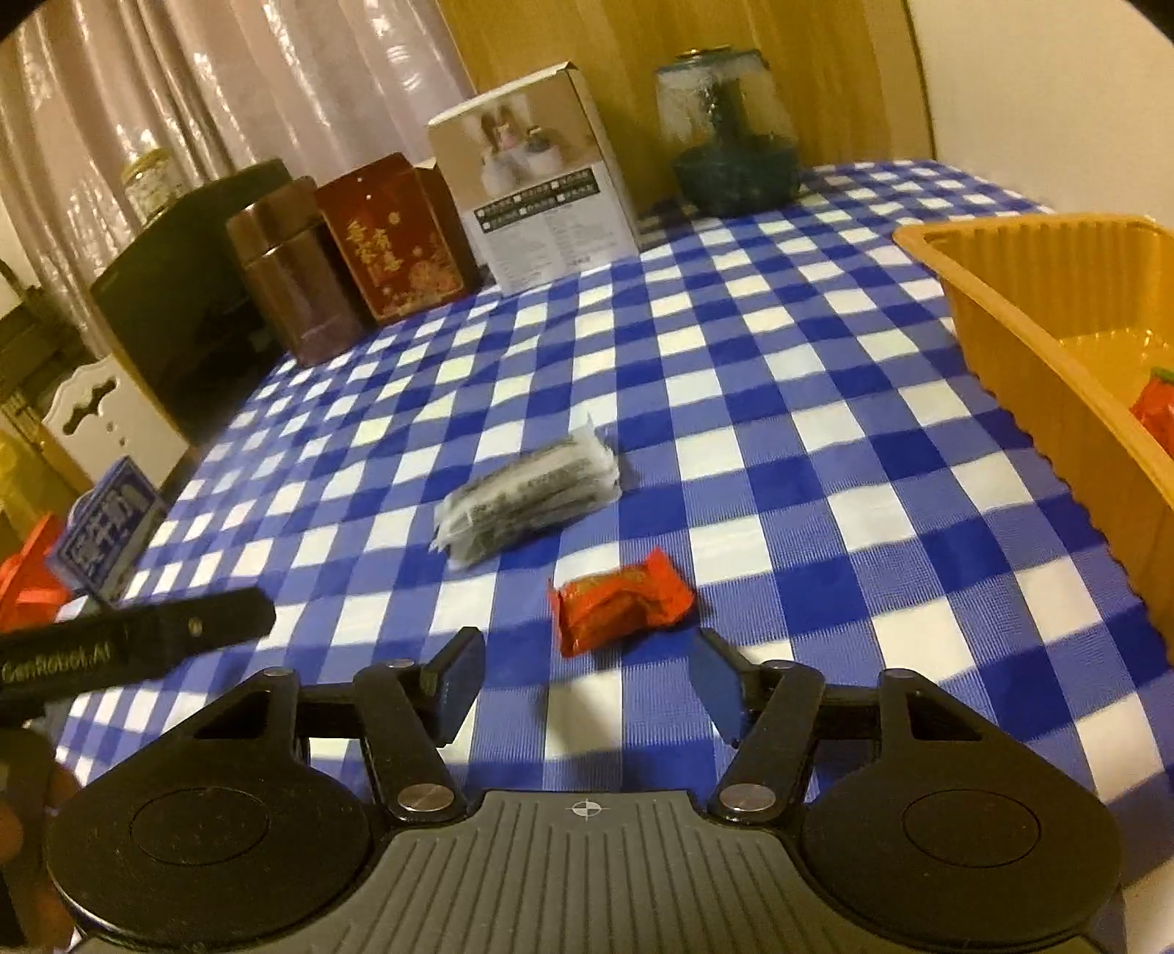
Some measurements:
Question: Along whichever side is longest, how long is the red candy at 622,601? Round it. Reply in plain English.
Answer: The estimated length of the red candy at 622,601 is 5 centimetres.

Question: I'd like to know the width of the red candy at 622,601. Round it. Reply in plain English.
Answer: Edge to edge, the red candy at 622,601 spans 2 centimetres.

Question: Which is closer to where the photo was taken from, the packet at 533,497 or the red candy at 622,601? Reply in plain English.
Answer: Of the packet at 533,497 and the red candy at 622,601, nearest the camera position is the red candy.

